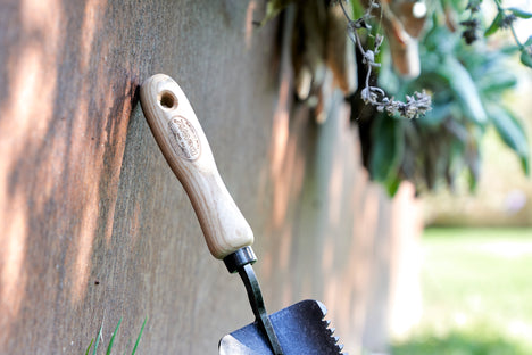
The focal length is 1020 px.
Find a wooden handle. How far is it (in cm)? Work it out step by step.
Position in the image: (193, 165)
Endpoints: (152, 76), (234, 252)
Size in pixels = √((234 − 152)² + (252 − 76)²) = 194 px
Real size ≈ 11.9 cm
Distance = focal length × real size / size in pixels = 1020 × 11.9 / 194 = 62.6 cm
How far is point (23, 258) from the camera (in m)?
0.551
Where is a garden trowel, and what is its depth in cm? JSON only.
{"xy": [277, 340], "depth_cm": 66.3}
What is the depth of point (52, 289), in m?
0.577
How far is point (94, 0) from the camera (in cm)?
58.5
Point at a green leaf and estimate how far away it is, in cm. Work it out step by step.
Position in the image: (510, 133)
Endpoints: (493, 105), (529, 173)
Size in pixels = √((529 − 493)² + (173 − 105)²) = 77 px
Real size ≈ 8.0 cm
Distance = focal length × real size / size in pixels = 1020 × 8.0 / 77 = 106.0 cm
